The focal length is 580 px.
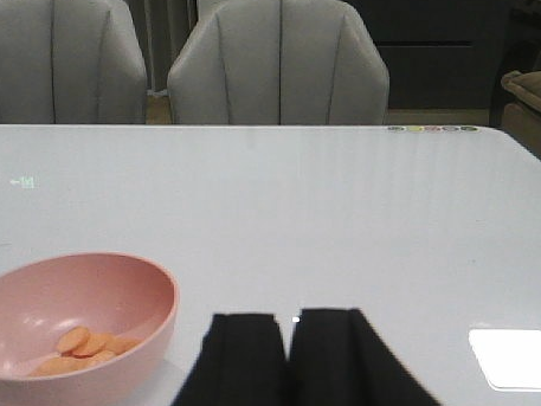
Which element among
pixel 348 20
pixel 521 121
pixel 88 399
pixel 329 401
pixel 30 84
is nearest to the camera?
pixel 329 401

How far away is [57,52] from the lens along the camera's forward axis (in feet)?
4.402

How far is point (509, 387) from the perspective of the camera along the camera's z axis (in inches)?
15.12

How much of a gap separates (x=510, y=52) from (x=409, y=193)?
155.3 centimetres

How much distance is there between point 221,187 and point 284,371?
60.2 cm

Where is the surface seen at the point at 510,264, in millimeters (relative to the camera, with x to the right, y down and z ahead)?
(217, 56, 529)

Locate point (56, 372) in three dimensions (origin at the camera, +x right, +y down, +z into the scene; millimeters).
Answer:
(-138, 109, 380)

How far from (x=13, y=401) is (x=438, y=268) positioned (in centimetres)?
35.8

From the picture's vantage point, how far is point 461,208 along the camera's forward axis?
63.7 centimetres

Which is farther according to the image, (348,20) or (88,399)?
(348,20)

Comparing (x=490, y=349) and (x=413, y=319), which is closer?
(x=490, y=349)

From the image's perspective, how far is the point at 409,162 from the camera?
76.8cm

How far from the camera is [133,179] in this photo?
28.06 inches

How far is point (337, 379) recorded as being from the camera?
8.9 cm

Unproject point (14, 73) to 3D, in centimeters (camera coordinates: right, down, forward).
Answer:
(-57.8, -29.2, 132.8)

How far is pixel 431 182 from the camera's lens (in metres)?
0.704

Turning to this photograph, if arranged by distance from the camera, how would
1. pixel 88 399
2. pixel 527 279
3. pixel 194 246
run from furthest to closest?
pixel 194 246 → pixel 527 279 → pixel 88 399

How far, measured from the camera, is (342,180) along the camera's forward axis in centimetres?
71.1

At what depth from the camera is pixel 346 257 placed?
539 millimetres

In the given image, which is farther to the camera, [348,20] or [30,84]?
[30,84]

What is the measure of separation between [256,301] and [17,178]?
1.308 feet

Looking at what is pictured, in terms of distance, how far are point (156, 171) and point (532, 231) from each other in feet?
1.440

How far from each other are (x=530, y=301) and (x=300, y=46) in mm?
923
